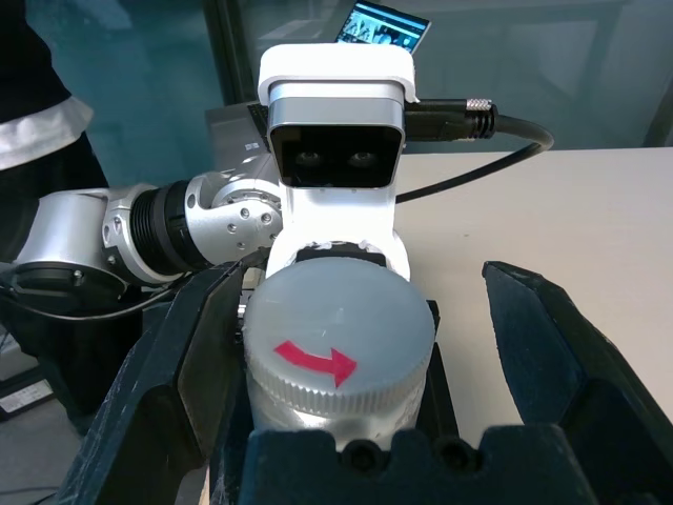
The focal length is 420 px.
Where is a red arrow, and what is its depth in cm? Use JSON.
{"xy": [317, 361], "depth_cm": 9.9}
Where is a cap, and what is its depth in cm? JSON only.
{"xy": [339, 329], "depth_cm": 10.6}
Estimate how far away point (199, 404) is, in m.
0.09
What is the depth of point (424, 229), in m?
0.48
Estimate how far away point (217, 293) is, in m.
0.10
